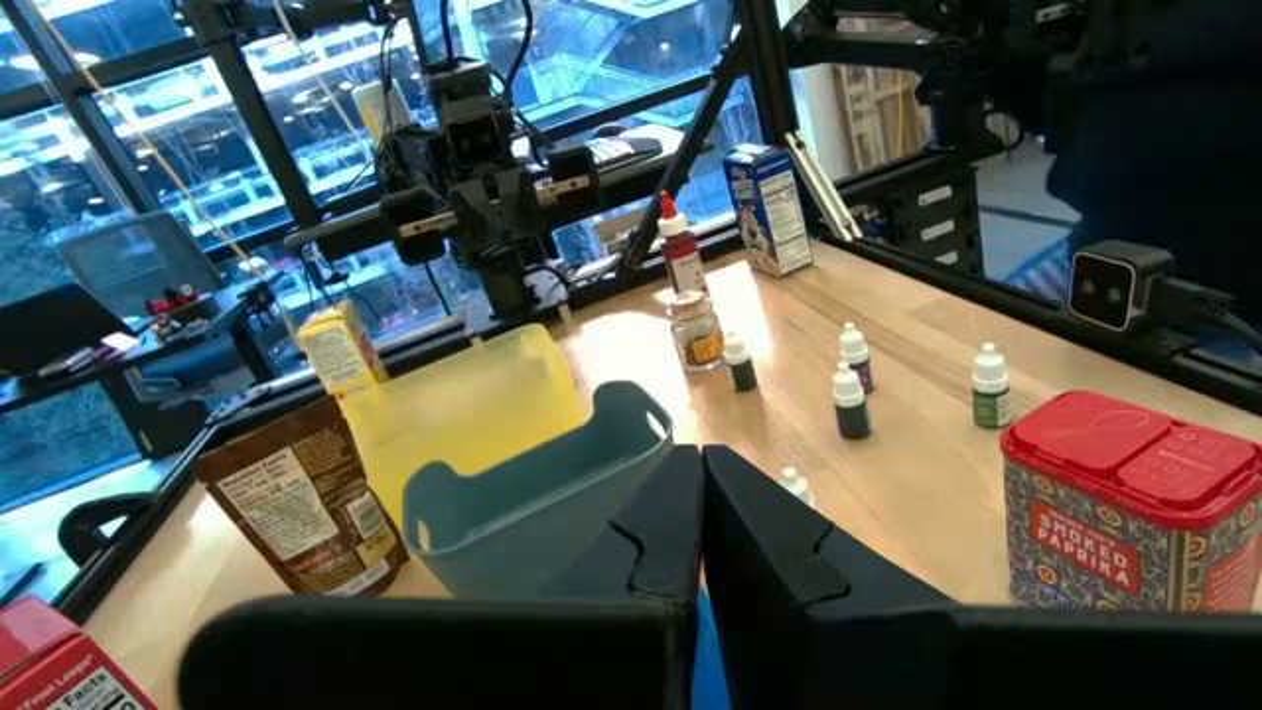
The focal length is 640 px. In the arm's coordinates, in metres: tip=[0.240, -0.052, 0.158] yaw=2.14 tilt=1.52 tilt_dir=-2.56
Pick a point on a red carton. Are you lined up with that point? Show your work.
Red carton: at (1132, 484)
Spot straight below the gripper: below the image
Offset right in the image ≈ 0.123 m
Offset up in the image ≈ 0.072 m
Image right, in the arm's axes = (cos(yaw), sin(yaw)) = (cos(2.14), sin(2.14)) = (-0.539, 0.842)
Image up, in the arm's axes = (-sin(yaw), cos(yaw)) = (-0.842, -0.539)
Move = offset right × image right + offset up × image up = 0.123 × (-0.539, 0.842) + 0.072 × (-0.842, -0.539) = (-0.127, 0.065) m
New position = tip + move = (0.240, -0.052) + (-0.127, 0.065) = (0.113, 0.013) m
Length of the move = √((-0.127)² + 0.065²) = 0.143 m
Lined up (within 0.02 m)? 0.143 ≥ 0.02, so no
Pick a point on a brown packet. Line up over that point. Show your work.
Brown packet: at (282, 476)
Spot straight below the gripper: below the image
Offset right in the image ≈ -0.241 m
Offset up in the image ≈ 0.213 m
Image right, in the arm's axes = (cos(yaw), sin(yaw)) = (cos(2.14), sin(2.14)) = (-0.539, 0.842)
Image up, in the arm's axes = (-sin(yaw), cos(yaw)) = (-0.842, -0.539)
Move = offset right × image right + offset up × image up = -0.241 × (-0.539, 0.842) + 0.213 × (-0.842, -0.539) = (-0.049, -0.318) m
New position = tip + move = (0.240, -0.052) + (-0.049, -0.318) = (0.191, -0.370) m
Length of the move = √((-0.049)² + (-0.318)²) = 0.322 m
Lined up before the move (within 0.02 m)? 0.322 ≥ 0.02, so no
